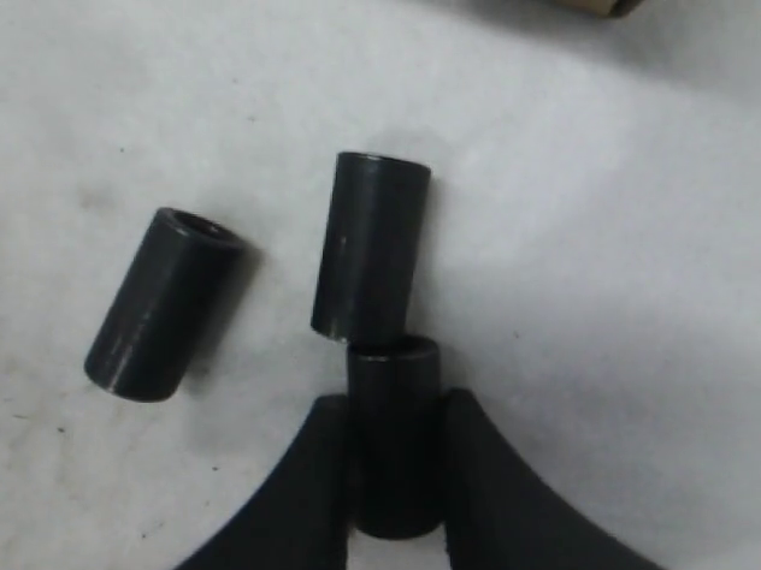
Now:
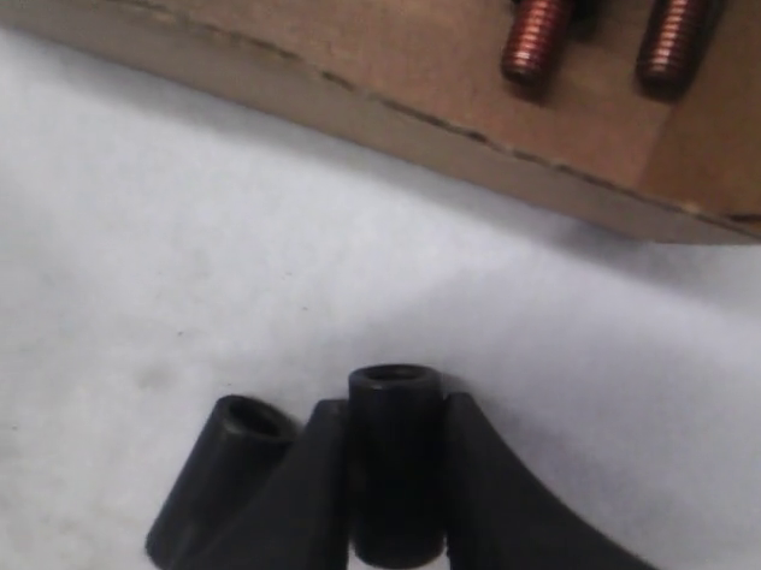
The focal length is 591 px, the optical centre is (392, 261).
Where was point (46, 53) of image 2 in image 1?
out of view
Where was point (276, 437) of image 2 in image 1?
[224, 245]
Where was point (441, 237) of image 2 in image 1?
[397, 28]
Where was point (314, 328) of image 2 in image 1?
[263, 139]
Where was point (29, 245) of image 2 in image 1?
out of view
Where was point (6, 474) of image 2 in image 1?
out of view
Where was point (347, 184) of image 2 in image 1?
out of view
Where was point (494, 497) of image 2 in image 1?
on the gripper
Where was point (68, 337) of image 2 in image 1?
out of view
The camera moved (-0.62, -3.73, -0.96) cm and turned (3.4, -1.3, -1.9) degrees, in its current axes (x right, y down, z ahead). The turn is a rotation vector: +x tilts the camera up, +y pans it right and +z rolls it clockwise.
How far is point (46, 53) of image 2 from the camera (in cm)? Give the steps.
In image 1: out of view, so can't triangulate
Depth ≈ 14.5 cm
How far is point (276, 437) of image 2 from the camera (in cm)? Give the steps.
In image 1: (224, 245)
Lens distortion: small
Without the rotation = (224, 245) rotated by (-3.4, 1.3, 1.9) degrees = (238, 275)
Disparity in y = 275 - 437 = -162 px
Pixels from centre = 275 - 261 = 14 px
Depth = (focal length × move down - pixels from centre × move ahead) / disparity = (591 × (-3.73) - 14 × (-0.96)) / (-162) = (-2204.43 - (-13.44)) / (-162) = -2190.99 / (-162) = 13.5 cm
